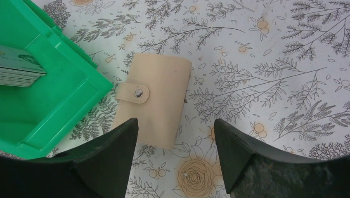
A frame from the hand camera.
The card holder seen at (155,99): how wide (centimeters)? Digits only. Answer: 8.0
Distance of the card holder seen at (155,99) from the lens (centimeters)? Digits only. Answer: 20.3
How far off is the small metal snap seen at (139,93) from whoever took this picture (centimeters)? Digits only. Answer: 20.3
